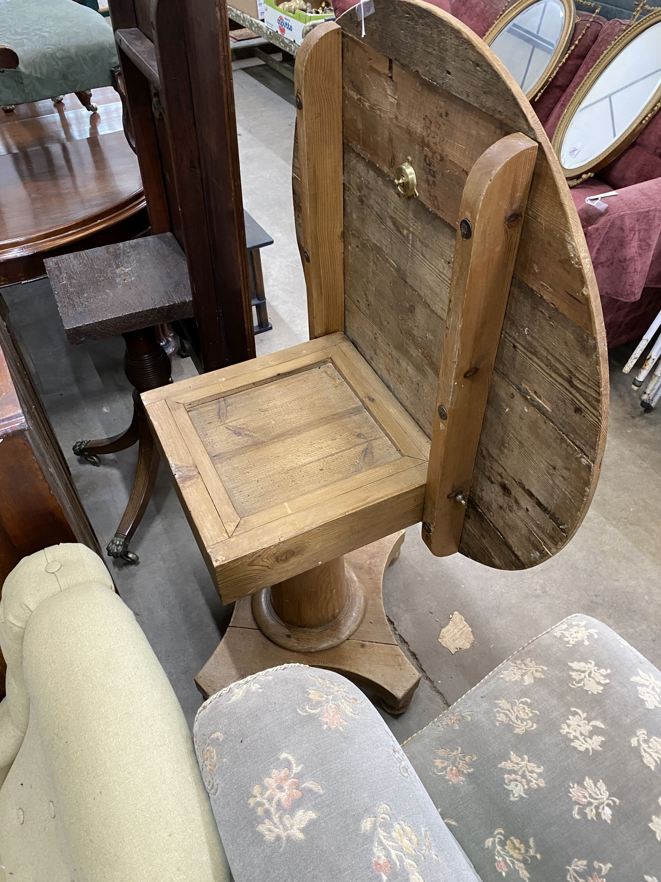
Q1. Of the spot at pixel (217, 488) and the spot at pixel (216, 714), which has the smaller depth?
A1. The spot at pixel (216, 714).

Q2. camera to the square wooden table block seen at (288, 460) longer than camera to the spot at pixel (423, 19)?
A2. Yes.

Q3. Find the depth of the spot at pixel (489, 411).
A3. 1.22 meters.

